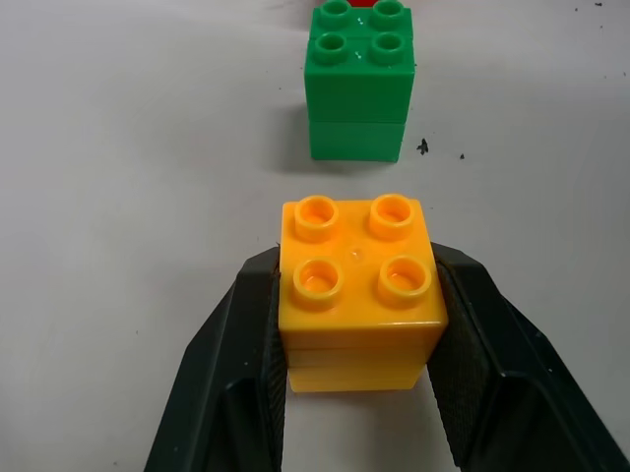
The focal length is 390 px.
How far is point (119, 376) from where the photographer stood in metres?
0.100

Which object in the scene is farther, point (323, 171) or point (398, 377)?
point (323, 171)

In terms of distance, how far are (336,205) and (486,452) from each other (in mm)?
55

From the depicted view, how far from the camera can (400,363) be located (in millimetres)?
84

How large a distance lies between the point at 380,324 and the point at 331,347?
1.2 centimetres

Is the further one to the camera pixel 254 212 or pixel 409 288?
pixel 254 212

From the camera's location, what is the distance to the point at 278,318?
2.82 inches

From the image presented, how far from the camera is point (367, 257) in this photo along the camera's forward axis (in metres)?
0.080

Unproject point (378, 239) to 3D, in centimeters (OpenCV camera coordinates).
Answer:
(1.3, 0.0, 8.3)

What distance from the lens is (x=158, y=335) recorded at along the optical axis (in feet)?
0.341

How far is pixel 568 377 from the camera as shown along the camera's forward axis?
0.060 m

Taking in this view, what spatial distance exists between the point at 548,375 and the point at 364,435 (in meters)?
0.042

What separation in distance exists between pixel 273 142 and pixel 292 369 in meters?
0.085

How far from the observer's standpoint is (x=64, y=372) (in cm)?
10.0

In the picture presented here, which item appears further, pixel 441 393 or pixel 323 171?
pixel 323 171

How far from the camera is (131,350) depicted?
0.103 meters

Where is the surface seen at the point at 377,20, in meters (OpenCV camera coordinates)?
(0.018, -0.062, 0.110)

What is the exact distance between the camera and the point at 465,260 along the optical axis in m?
0.080

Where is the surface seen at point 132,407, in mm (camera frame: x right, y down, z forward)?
(-45, 42, 95)

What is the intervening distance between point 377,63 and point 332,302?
0.069m
